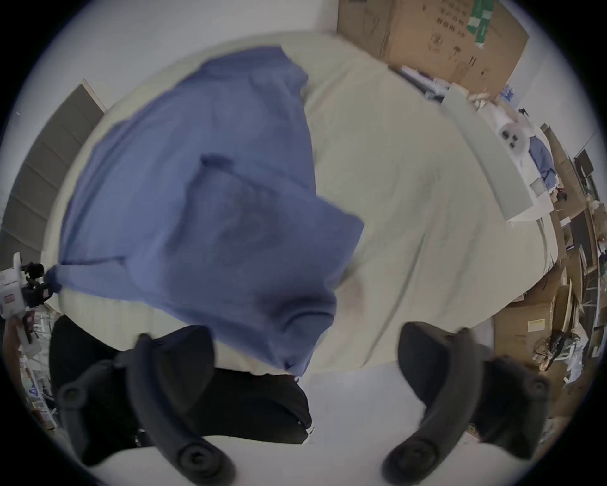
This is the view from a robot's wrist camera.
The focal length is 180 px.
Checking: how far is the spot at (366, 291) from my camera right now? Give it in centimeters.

13.9 centimeters

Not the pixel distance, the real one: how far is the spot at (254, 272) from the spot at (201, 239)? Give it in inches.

2.3 inches

